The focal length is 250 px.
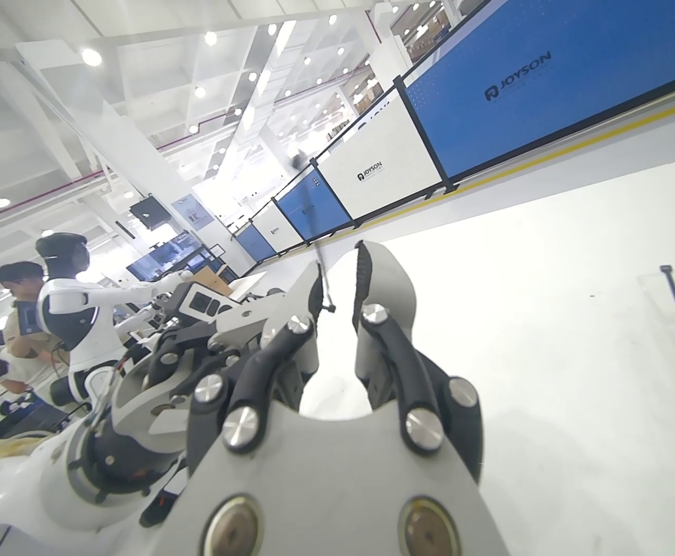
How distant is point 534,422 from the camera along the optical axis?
0.173 m

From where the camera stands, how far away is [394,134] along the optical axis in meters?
2.302

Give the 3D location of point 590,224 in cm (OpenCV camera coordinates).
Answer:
(28.8, -4.9, 27.7)

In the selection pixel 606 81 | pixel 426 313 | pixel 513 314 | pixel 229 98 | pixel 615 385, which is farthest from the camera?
pixel 229 98

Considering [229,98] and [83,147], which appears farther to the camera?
[229,98]

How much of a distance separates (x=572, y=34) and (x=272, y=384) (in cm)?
238.1

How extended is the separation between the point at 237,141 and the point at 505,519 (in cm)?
675.4

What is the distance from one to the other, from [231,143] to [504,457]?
267.84 inches

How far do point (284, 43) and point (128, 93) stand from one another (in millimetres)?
2982

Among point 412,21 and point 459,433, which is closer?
point 459,433

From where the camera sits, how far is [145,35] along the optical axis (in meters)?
3.546

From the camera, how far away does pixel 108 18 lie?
130.14 inches

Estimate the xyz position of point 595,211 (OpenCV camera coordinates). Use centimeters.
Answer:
(30.5, -6.7, 28.8)

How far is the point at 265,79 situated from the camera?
196.51 inches

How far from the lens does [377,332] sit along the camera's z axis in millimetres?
86

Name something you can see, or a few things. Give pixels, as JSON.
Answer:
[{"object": "zip tie", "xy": [327, 286]}]

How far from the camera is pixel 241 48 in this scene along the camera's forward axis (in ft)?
14.340

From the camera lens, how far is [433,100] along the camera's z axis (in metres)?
1.966
